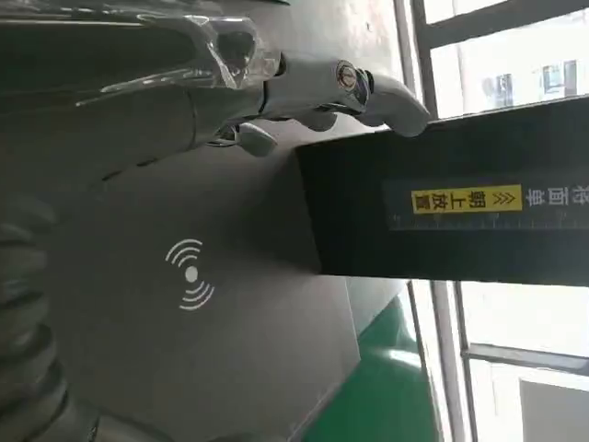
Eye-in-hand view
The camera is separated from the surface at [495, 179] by 11.6 inches.
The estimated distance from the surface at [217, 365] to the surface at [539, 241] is 10.6 inches.
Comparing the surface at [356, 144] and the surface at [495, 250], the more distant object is the surface at [356, 144].
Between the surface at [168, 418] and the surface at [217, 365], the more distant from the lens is the surface at [217, 365].
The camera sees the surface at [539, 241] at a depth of 11.3 inches.
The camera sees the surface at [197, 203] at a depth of 12.2 inches.
